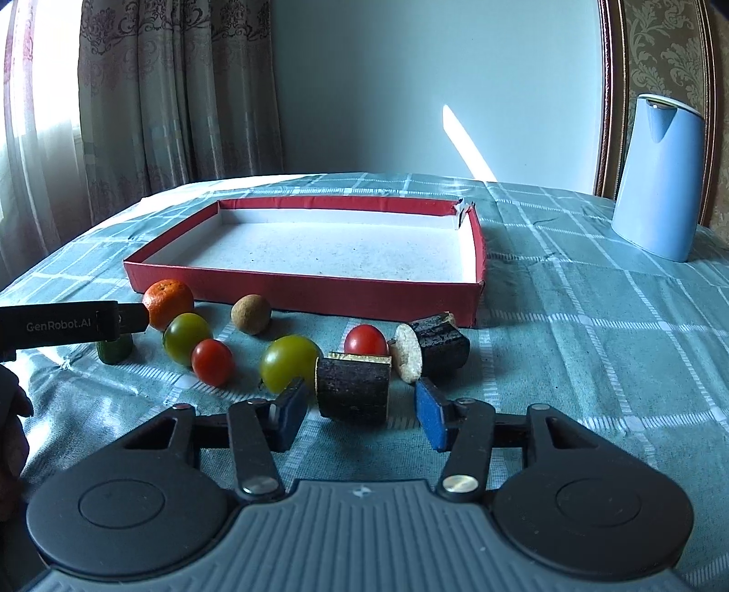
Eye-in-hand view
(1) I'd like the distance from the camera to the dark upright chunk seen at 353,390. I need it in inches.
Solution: 5.8
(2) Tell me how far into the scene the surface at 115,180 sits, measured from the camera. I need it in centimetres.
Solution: 77.8
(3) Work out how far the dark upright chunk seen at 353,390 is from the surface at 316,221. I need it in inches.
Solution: 11.1
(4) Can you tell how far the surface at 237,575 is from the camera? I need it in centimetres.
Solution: 3.4
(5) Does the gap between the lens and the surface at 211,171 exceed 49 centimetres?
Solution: Yes
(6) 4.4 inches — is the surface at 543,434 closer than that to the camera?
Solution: Yes
